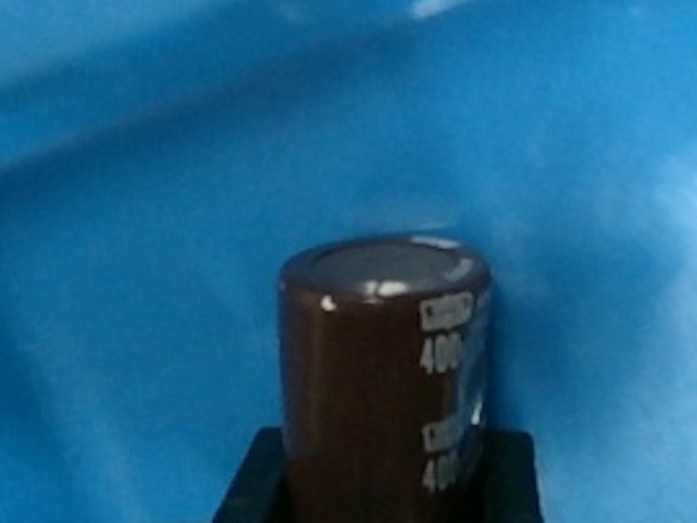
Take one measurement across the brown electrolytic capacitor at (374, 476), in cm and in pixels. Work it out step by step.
Physical span ≈ 2.4 cm
Opposite edges: (288, 476), (470, 476)
Span in pixels = 470 − 288 = 182 px
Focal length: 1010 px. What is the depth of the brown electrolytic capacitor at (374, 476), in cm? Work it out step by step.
Depth = focal length × physical span / span in pixels = 1010 × 2.4 / 182 = 13.3 cm
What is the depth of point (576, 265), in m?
0.151
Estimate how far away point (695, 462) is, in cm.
15.5
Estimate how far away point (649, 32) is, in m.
0.144
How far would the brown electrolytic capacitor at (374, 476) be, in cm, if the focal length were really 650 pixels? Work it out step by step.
Depth = focal length × physical span / span in pixels = 650 × 2.4 / 182 = 8.6 cm
